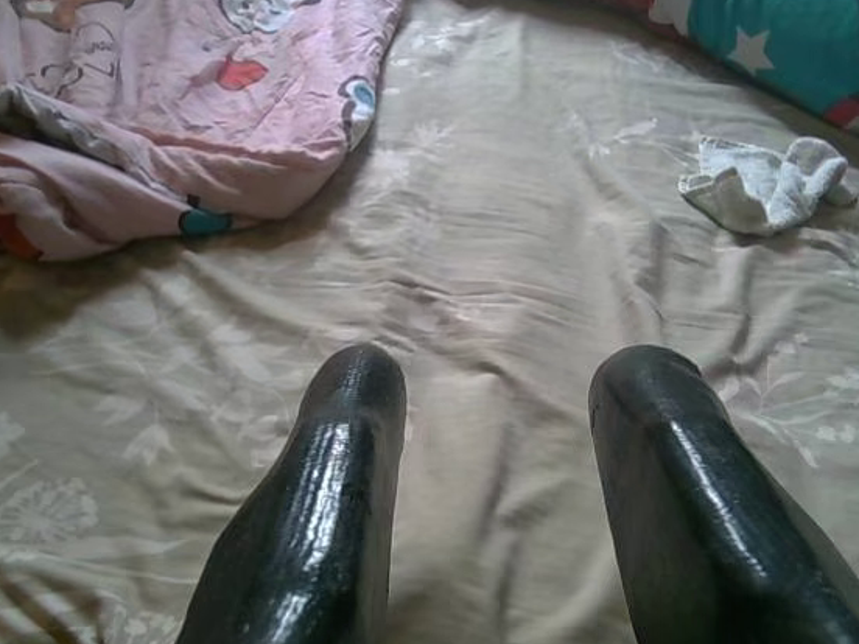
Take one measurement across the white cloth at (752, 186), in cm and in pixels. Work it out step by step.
Actual span ≈ 17.4 cm
Opposite edges: (679, 188), (848, 185)
Apparent span = sqrt((848 - 679)^2 + (188 - 185)^2) = 169 px
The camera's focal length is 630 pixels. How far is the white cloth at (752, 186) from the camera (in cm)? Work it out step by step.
Depth = focal length * actual span / apparent span = 630 * 17.4 / 169 = 64.9 cm
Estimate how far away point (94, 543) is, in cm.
33.8
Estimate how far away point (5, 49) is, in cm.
65.9
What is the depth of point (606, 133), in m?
0.675
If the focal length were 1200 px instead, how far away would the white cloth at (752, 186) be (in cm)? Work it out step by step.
Depth = focal length * actual span / apparent span = 1200 * 17.4 / 169 = 123.6 cm
